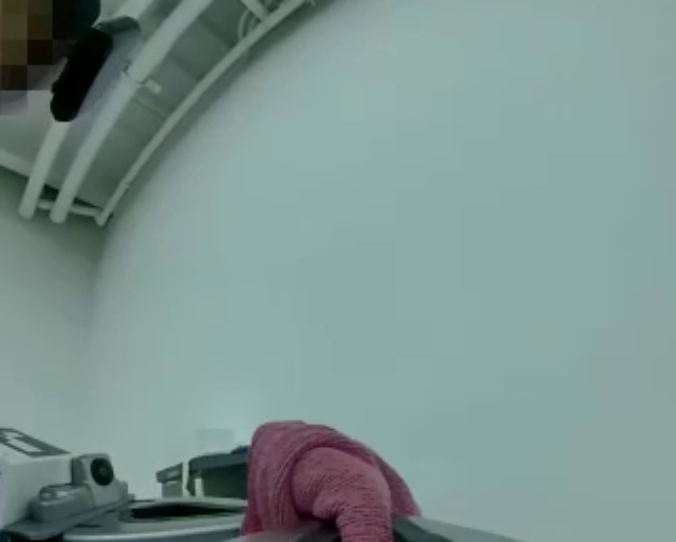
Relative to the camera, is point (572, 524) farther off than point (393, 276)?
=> nope
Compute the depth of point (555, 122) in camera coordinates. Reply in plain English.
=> Relative to the camera, point (555, 122) sits at a depth of 39.1 centimeters.
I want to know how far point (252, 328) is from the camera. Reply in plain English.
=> In this image, the depth of point (252, 328) is roughly 58.3 centimeters.
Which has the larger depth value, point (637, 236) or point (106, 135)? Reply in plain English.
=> In this photo, of point (637, 236) and point (106, 135), the more distant one is point (106, 135).
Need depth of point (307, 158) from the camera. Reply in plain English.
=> Seen from the camera, point (307, 158) lies at a depth of 69.0 centimeters.
